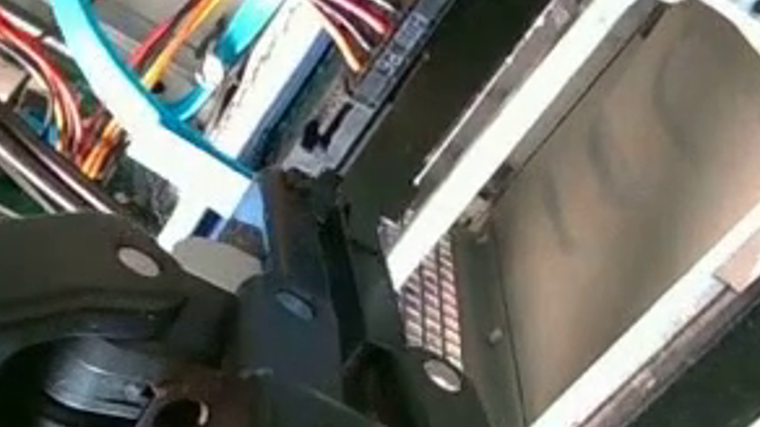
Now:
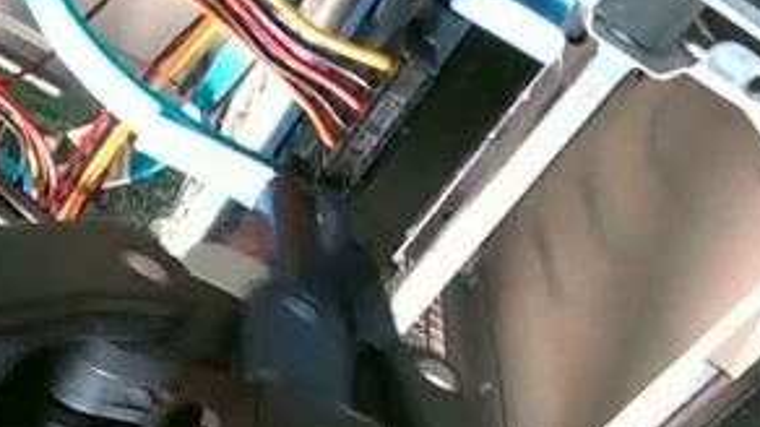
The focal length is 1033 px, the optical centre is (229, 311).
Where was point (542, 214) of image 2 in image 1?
[550, 171]
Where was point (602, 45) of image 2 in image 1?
out of view
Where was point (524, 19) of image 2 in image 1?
out of view
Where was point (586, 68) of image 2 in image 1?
out of view
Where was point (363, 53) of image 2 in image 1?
out of view
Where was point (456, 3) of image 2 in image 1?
out of view
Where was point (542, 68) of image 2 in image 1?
out of view
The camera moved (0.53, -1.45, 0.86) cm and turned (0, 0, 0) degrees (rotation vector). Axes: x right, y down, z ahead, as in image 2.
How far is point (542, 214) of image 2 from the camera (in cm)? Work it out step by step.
In image 1: (550, 171)
Lens distortion: small
With the camera's turn undone = (550, 171) rotated by (0, 0, 0) degrees = (550, 171)
Parallax in y = 171 - 214 = -43 px
Pixels from centre = 171 - 311 = -140 px
Depth = (focal length * move down - pixels from centre * move ahead) / parallax = (1033 * (-1.45) - (-140) * 0.86) / (-43) = (-1497.85 - (-120.4)) / (-43) = -1377.45 / (-43) = 32.0 cm
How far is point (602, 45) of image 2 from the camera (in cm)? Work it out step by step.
In image 1: out of view, so can't triangulate
Depth by eye ~ 15.5 cm
